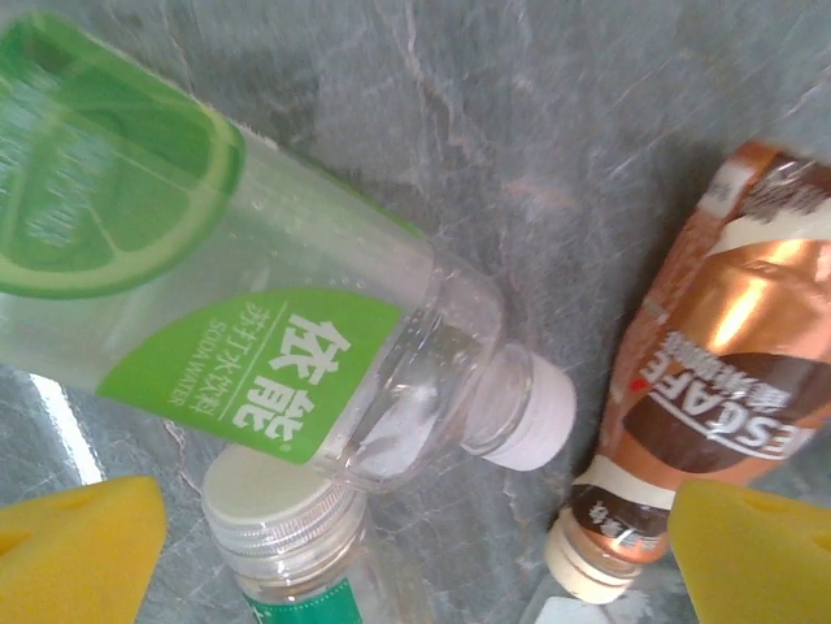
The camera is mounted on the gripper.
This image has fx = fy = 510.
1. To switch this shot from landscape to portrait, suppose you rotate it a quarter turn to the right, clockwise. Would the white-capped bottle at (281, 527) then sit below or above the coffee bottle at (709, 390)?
above
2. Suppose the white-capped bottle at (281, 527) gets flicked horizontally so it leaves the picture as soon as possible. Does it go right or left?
left
